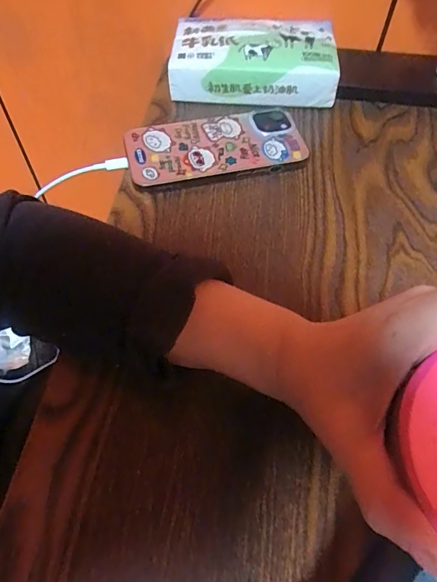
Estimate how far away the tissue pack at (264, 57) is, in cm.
38.8
